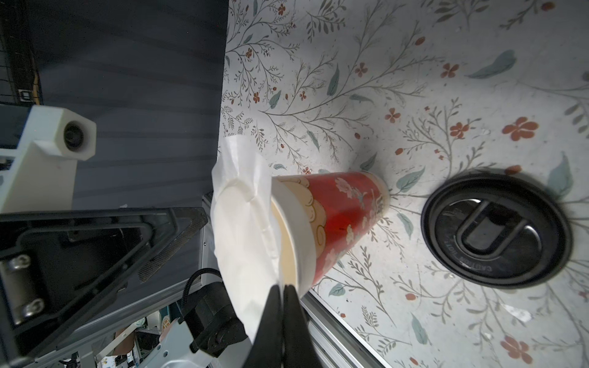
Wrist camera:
<question>Tell me: the surface at <123, 162> or the surface at <47, 350>, which is nearer the camera?</question>
<answer>The surface at <47, 350> is nearer.</answer>
<question>The surface at <70, 323> — depth in millimetres?</question>
<answer>I'd estimate 98 millimetres.</answer>
<question>What's the as-the-crow-flies distance from the surface at <70, 323> to the surface at <429, 314> in millimetres?</question>
<answer>286 millimetres</answer>
<question>Is the surface at <107, 217> nearer than 200 millimetres to the camera or not? (yes/no)</question>
<answer>Yes</answer>
<question>How distant is the surface at <56, 308> from the surface at <47, 350> in millimetres?</question>
<answer>Close to 16 millimetres.</answer>
<question>Let me check the distance from the surface at <312, 316> to the surface at <107, 217>. In millimetres, please.</question>
<answer>I'd say 326 millimetres.</answer>
